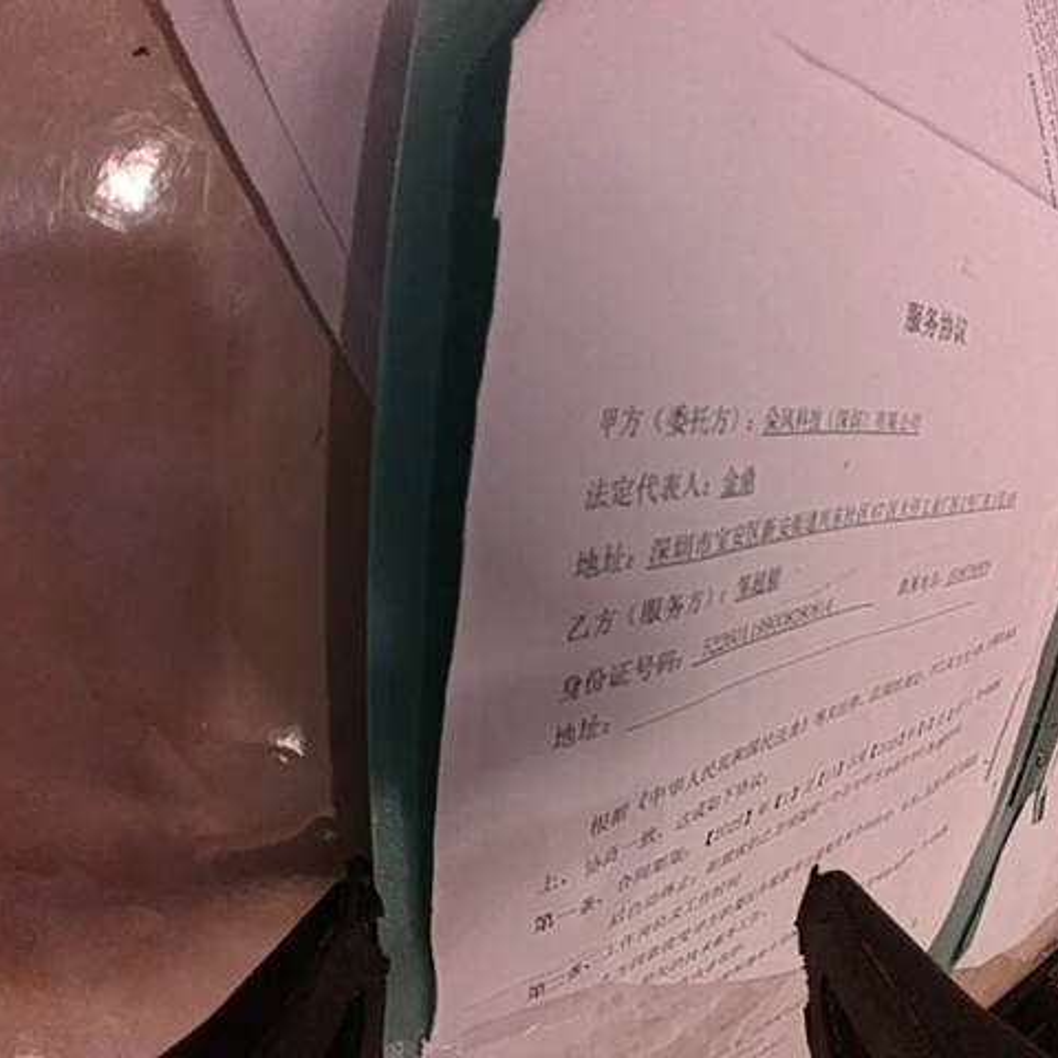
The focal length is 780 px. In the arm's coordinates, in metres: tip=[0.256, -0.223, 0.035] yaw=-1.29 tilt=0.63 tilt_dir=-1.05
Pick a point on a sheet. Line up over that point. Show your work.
Sheet: at (792, 408)
Spot straight below the gripper: (496, 822)
Gap right in the picture ≈ 0.060 m
Gap up in the picture ≈ 0.057 m
Picture right, in the arm's axes = (cos(yaw), sin(yaw)) = (cos(-1.29), sin(-1.29)) = (0.277, -0.961)
Picture up, in the arm's axes = (-sin(yaw), cos(yaw)) = (0.961, 0.277)
Move = gap right × picture right + gap up × picture up = 0.060 × (0.277, -0.961) + 0.057 × (0.961, 0.277) = (0.071, -0.042) m
New position = tip + move = (0.256, -0.223) + (0.071, -0.042) = (0.327, -0.265) m
Distance to move = √(0.071² + (-0.042)²) = 0.082 m
Lined up before moving (within 0.02 m)? 0.082 ≥ 0.02, so no
